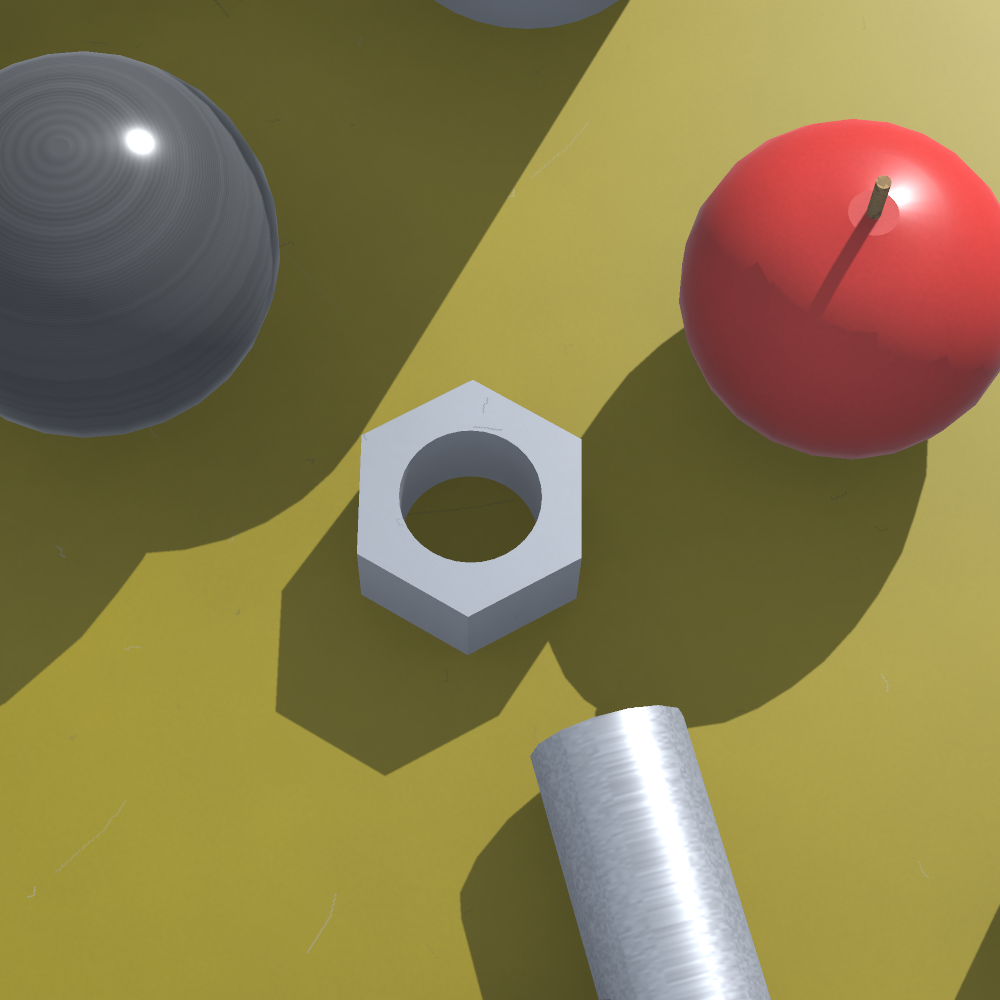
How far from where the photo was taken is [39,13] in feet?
1.568

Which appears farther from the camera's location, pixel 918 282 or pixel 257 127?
pixel 257 127

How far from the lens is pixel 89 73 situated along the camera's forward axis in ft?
1.315

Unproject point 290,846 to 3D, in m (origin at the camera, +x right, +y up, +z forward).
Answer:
(-0.036, -0.059, 0.414)

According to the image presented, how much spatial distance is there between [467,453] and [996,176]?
121 mm

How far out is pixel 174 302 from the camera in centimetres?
39.6

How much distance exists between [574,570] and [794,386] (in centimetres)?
5.0

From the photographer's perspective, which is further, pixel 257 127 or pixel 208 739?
pixel 257 127

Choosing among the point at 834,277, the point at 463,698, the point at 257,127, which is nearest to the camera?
the point at 834,277

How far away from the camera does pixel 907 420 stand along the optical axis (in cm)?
41.0

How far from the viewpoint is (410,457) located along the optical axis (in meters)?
0.420

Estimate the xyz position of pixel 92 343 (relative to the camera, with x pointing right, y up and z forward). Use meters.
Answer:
(-0.066, 0.025, 0.394)

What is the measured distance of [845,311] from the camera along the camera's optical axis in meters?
0.398

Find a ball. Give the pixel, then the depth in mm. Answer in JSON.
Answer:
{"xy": [123, 245], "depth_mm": 389}

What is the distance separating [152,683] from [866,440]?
0.131m

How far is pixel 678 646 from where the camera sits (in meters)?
0.429

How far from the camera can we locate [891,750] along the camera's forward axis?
423 millimetres

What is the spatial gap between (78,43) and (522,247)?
0.098 meters
